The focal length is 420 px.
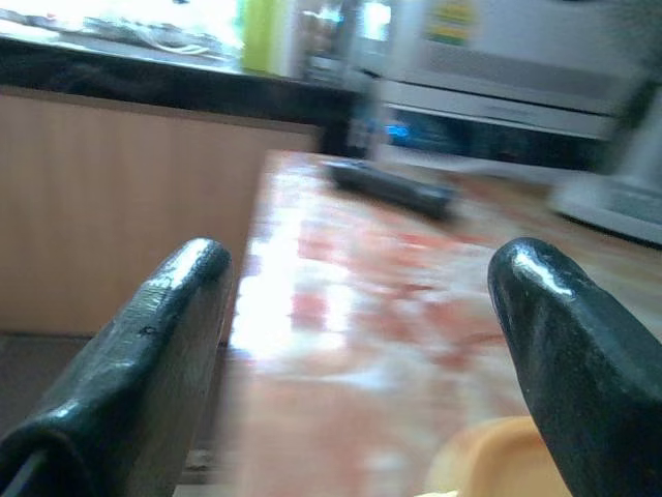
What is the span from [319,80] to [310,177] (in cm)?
37.7

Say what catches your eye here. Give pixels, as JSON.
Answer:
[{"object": "white appliance", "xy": [517, 53]}]

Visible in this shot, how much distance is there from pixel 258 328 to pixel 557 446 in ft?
0.709

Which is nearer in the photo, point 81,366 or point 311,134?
point 81,366

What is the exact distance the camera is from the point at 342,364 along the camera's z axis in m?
0.259

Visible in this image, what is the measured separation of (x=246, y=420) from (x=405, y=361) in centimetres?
11.4

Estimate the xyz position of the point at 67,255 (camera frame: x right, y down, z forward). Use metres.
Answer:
(-0.549, 0.014, 0.838)

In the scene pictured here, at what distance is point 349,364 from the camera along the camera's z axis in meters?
0.260

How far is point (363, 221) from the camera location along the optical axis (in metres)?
0.440

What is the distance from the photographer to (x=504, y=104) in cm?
73.8

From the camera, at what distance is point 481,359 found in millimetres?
289

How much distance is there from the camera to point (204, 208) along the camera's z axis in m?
0.834

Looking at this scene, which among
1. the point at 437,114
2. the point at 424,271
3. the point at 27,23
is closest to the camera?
the point at 424,271

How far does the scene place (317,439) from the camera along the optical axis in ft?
0.683

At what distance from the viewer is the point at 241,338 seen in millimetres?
259

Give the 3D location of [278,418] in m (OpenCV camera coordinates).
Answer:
(-0.029, 0.089, 0.213)

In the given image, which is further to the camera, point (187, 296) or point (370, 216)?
point (370, 216)

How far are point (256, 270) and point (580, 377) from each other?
0.275 m
